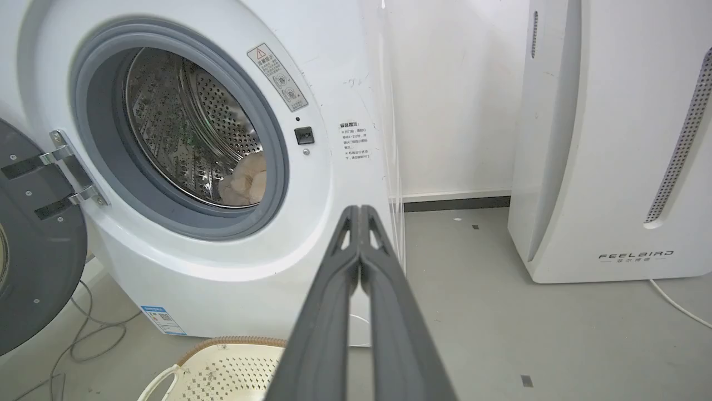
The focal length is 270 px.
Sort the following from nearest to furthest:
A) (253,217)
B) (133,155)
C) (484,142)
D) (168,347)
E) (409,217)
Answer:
(253,217)
(133,155)
(168,347)
(484,142)
(409,217)

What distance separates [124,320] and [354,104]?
3.134ft

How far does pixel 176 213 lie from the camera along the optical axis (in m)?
0.499

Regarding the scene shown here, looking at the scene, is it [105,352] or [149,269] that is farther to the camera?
[105,352]

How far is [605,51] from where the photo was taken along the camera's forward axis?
36.6 centimetres

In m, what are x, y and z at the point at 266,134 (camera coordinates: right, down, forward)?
(-0.115, -0.081, 0.355)

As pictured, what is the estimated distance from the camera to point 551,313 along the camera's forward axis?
57.6cm

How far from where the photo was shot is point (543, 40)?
18.30 inches

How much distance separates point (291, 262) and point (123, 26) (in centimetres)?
38.5

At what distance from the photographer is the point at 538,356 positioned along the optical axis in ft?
1.680

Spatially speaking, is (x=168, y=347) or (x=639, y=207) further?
(x=168, y=347)

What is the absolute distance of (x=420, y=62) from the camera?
2.420ft

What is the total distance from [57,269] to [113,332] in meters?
0.449

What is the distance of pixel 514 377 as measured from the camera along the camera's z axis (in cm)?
49.1

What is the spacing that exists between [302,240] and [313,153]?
0.155m

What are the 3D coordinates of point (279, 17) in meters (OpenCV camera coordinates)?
(-0.075, -0.179, 0.271)

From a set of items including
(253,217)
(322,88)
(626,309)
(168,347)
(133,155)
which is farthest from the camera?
(168,347)

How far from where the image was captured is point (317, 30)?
10.72 inches

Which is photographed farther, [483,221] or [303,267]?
[483,221]

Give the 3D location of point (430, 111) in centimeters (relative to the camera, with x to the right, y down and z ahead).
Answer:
(22.1, -25.0, 80.0)

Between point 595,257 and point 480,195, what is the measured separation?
1.250 ft

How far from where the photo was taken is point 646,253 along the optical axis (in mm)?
531

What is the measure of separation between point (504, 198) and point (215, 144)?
2.882 feet
